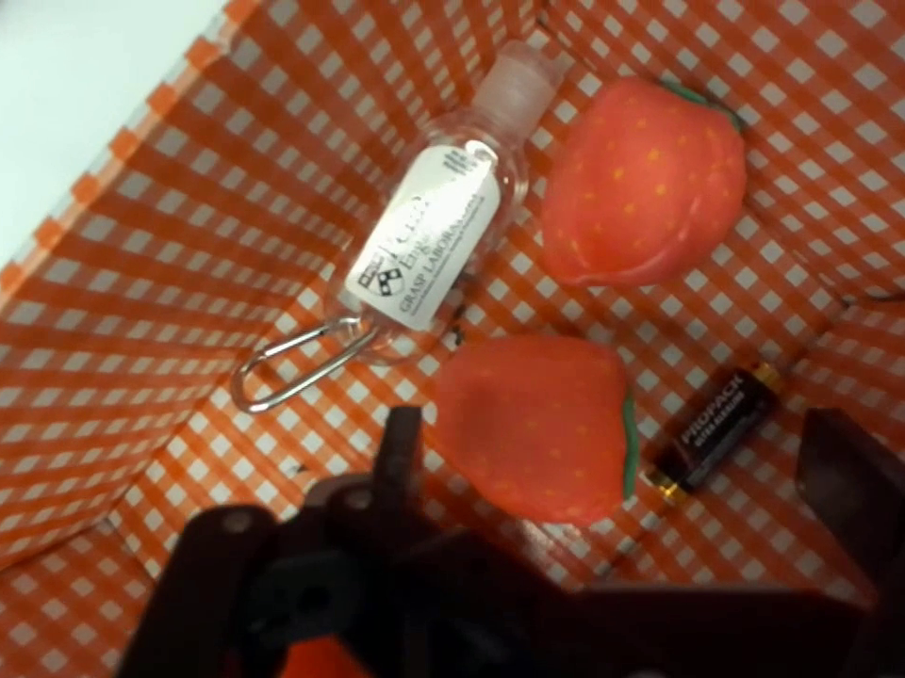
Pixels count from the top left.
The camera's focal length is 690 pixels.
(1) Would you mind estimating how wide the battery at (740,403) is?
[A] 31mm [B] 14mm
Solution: B
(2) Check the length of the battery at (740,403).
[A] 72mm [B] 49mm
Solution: B
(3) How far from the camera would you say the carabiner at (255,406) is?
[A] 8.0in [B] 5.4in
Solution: A
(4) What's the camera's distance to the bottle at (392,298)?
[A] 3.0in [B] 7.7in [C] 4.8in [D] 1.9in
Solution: B
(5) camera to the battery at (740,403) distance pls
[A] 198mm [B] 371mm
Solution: A
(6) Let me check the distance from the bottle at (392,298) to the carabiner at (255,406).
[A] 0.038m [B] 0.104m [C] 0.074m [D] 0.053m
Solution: D
